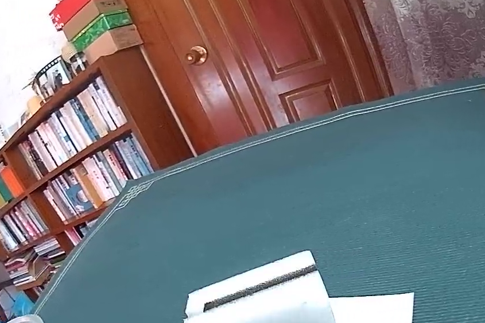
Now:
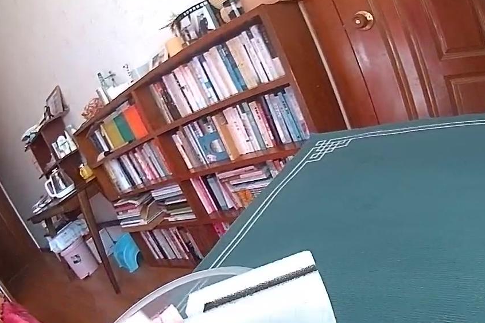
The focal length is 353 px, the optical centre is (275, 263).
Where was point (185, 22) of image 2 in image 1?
[42, 80]
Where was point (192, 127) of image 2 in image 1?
[59, 180]
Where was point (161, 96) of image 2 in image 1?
[29, 154]
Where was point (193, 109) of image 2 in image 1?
[57, 164]
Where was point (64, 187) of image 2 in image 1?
out of view
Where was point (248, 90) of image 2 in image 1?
[100, 139]
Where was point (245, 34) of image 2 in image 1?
[92, 86]
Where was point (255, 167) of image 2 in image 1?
hidden
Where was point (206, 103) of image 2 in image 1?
[68, 156]
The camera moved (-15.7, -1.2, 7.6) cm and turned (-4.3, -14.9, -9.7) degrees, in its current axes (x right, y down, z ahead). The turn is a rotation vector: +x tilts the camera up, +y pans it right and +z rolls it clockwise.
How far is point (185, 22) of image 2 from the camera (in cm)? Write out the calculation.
Match in image 1: (42, 80)
Lens distortion: too large to triangulate
Depth ≈ 114.0 cm
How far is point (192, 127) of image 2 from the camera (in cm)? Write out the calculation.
Match in image 1: (59, 180)
Lens distortion: too large to triangulate
Depth ≈ 143.4 cm
